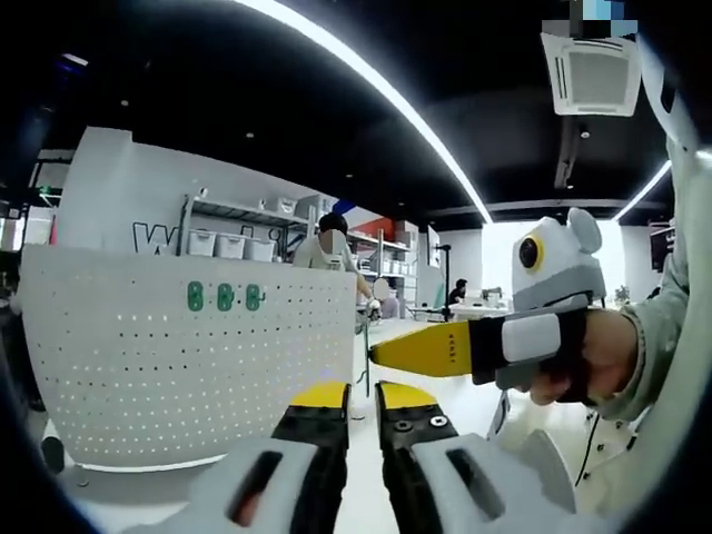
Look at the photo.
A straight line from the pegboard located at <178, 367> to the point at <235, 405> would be 0.12 m long.
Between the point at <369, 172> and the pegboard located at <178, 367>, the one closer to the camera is the pegboard located at <178, 367>.
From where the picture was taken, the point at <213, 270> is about 0.31 m away.
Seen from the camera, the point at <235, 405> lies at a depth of 0.32 m.
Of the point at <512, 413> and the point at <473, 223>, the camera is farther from the point at <473, 223>.
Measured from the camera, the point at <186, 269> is 0.28 m away.
